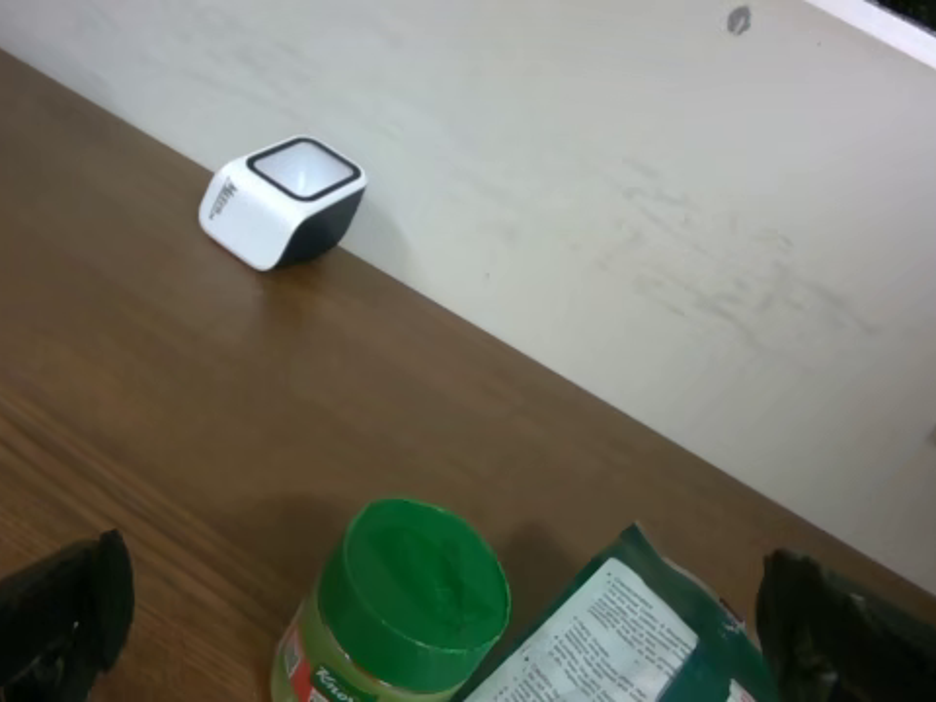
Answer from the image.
For the tool to point directly at the long green packet, does it move up or down in the camera picture?
down
Say the move that gets the fingers lined up with the green-lidded jar.
left by 0.9 cm, down by 9.0 cm
How much does the wrist need to advance for the fingertips to be even with the green-lidded jar?
7.5 cm
Would a move to the left bring the gripper in line with the long green packet?
no
For this image, determine the depth of the long green packet.
27.3 cm
